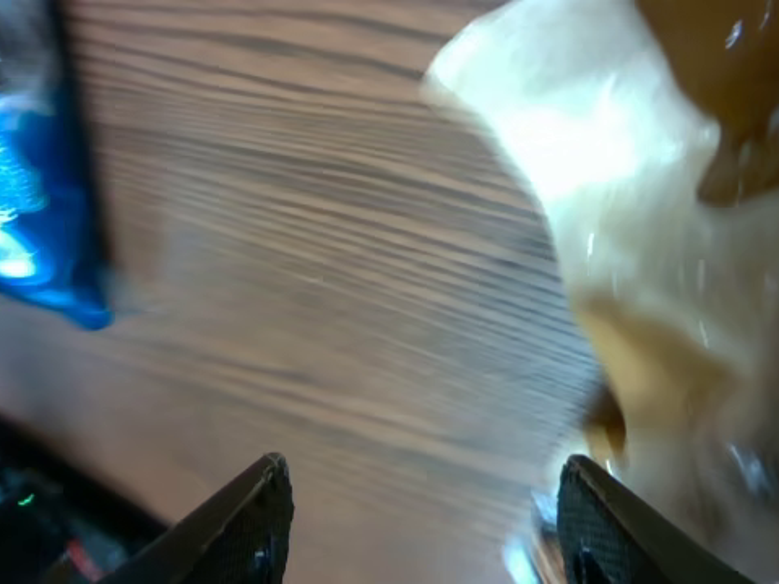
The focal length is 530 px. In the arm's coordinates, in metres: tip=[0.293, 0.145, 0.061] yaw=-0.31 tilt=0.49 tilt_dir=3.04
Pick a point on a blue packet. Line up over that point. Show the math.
Blue packet: at (17, 130)
Where the gripper would land: (537, 304)
Offset right in the picture ~ -0.187 m
Offset up in the picture ~ 0.033 m
Picture right, in the arm's axes = (cos(yaw), sin(yaw)) = (cos(-0.31), sin(-0.31)) = (0.952, -0.305)
Picture up, in the arm's axes = (-sin(yaw), cos(yaw)) = (0.305, 0.952)
Move = offset right * picture right + offset up * picture up = -0.187 * (0.952, -0.305) + 0.033 * (0.305, 0.952) = (-0.168, 0.088) m
New position = tip + move = (0.293, 0.145) + (-0.168, 0.088) = (0.125, 0.233) m
Distance to move = sqrt((-0.168)**2 + 0.088**2) = 0.190 m
Lined up already (within 0.02 m)? 0.190 >= 0.02, so no
